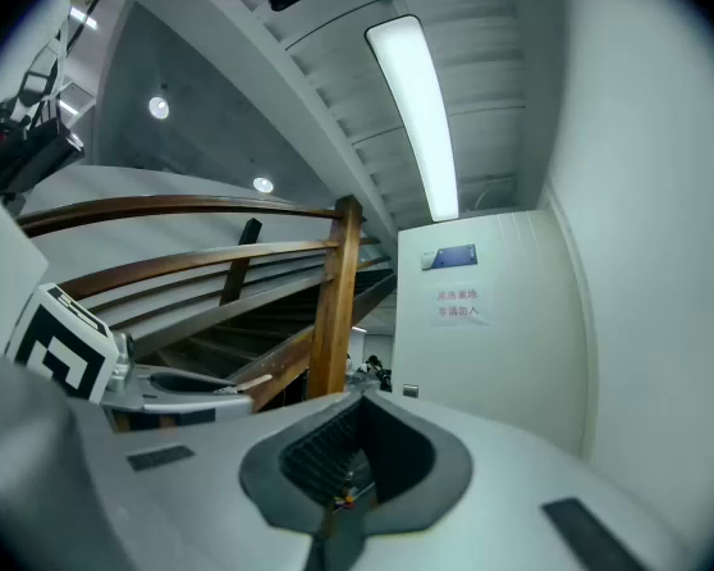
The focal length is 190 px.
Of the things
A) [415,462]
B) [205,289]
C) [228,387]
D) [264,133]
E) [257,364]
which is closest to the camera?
[415,462]

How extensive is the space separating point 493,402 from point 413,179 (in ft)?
4.83

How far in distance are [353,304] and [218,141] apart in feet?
5.78

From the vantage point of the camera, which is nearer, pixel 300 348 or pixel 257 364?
pixel 257 364

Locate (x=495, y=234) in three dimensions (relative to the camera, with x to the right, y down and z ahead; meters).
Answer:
(0.662, -0.249, 0.791)

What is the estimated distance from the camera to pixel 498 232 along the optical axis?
787mm

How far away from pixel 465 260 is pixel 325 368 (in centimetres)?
85.4

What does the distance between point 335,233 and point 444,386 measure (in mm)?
1026

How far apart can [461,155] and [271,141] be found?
1390 millimetres

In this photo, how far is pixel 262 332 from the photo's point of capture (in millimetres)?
1068

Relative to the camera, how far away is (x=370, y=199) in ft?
4.32

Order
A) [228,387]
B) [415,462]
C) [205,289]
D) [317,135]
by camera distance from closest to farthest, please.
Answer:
[415,462] → [228,387] → [317,135] → [205,289]

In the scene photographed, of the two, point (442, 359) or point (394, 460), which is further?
point (442, 359)

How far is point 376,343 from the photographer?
14.715 ft

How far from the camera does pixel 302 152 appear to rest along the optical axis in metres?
0.99

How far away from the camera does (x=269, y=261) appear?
224.5 cm

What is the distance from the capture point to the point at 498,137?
85.5cm

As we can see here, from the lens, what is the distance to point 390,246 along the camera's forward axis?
72.14 inches

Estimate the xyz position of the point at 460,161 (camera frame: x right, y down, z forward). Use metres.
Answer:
(0.683, -0.839, 1.085)

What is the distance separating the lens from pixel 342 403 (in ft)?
0.30

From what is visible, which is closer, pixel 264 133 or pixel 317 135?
pixel 317 135

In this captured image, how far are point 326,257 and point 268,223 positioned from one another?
1.50 meters

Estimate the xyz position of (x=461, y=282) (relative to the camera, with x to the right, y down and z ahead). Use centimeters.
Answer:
(47.7, -1.7, 81.7)
